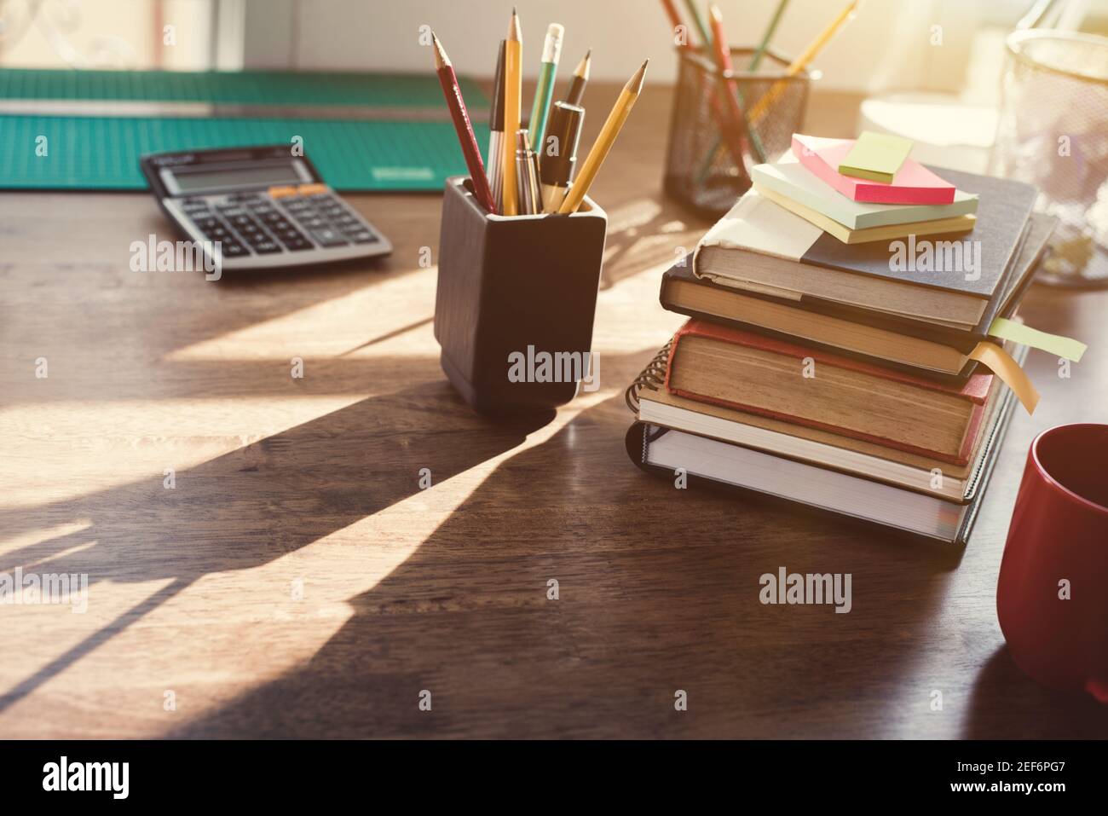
Do you know how wide the wire mesh basket seen at <727, 136> is?
The real width of the wire mesh basket seen at <727, 136> is roughly 80 millimeters.
gripper aperture needed for the pencil seen at <512, 112>?
The pencil seen at <512, 112> measures 7 millimeters across.
i wonder if the black pencil holder seen at <516, 302> is wider than 60 millimeters
Yes
